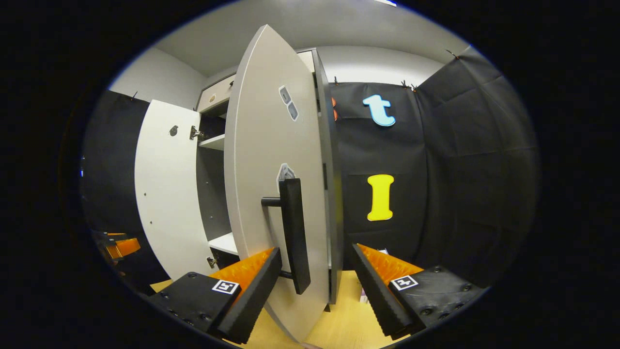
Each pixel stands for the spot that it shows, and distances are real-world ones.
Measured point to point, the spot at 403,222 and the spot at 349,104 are 95.0 centimetres apart.
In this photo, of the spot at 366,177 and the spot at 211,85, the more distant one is the spot at 366,177.
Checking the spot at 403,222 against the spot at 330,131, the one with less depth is the spot at 330,131.
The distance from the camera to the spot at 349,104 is 87.6 centimetres.
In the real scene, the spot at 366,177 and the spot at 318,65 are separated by 73.2 centimetres, point to point.
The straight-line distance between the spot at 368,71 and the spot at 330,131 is 108.7 centimetres.
